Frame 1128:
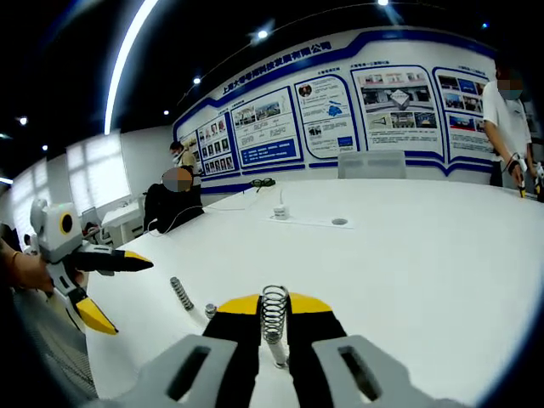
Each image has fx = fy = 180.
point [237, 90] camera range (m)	2.44
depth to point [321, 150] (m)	2.11
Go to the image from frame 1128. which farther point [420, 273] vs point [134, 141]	point [134, 141]
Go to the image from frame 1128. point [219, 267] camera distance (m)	0.33
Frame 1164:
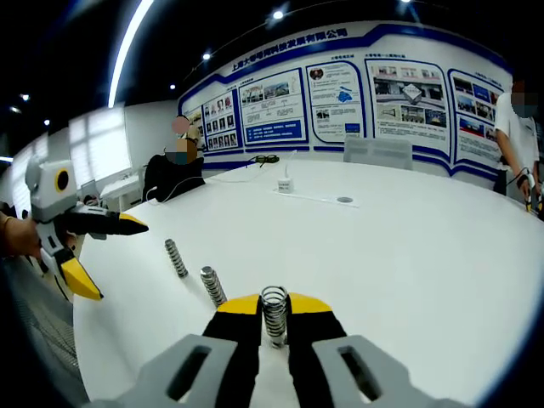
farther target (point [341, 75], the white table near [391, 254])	point [341, 75]
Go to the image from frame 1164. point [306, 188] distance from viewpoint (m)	0.54
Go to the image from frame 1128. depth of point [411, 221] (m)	0.35
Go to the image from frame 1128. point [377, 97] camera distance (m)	1.44
